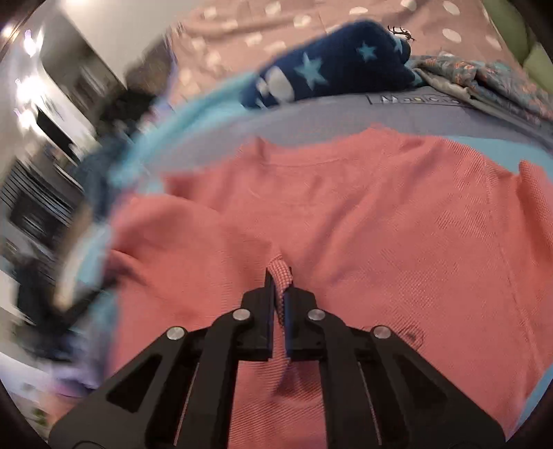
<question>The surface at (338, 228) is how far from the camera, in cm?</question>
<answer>13.0 cm.</answer>
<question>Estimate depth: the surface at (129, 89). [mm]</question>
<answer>790 mm.</answer>
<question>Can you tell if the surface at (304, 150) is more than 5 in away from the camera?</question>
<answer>Yes.</answer>
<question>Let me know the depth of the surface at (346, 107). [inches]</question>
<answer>7.9 in.</answer>
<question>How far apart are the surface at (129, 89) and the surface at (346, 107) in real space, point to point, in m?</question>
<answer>1.229 m.</answer>
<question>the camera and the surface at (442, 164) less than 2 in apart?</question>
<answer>No.</answer>
